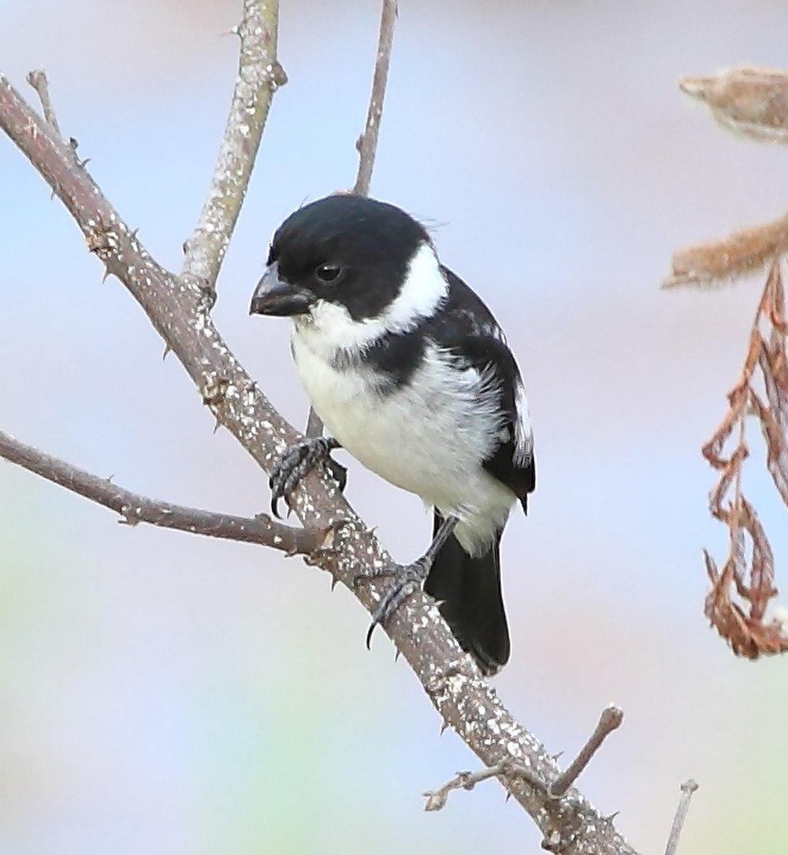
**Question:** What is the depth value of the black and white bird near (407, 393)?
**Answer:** 38.7 cm

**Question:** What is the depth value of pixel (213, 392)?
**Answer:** 32.6 cm

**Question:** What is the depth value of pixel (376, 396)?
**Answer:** 38.4 cm

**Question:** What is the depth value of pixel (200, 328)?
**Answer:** 33.1 cm

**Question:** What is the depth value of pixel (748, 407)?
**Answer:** 23.8 cm

